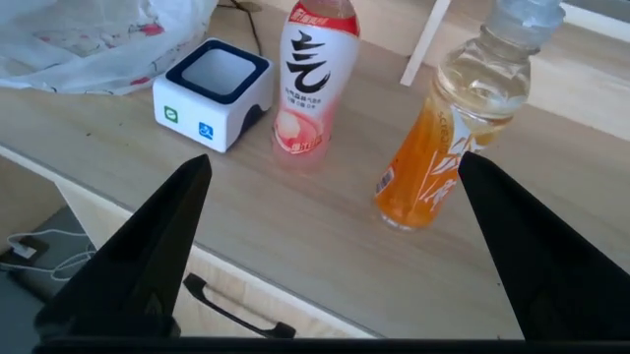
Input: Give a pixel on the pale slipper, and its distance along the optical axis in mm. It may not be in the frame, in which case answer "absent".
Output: absent
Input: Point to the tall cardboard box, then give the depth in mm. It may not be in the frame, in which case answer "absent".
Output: absent
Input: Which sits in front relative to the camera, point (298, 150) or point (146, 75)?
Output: point (298, 150)
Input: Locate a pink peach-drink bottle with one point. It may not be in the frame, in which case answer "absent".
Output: (310, 80)
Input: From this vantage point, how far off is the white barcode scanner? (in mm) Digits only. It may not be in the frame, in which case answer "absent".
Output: 344
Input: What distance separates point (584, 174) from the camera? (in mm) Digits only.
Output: 460
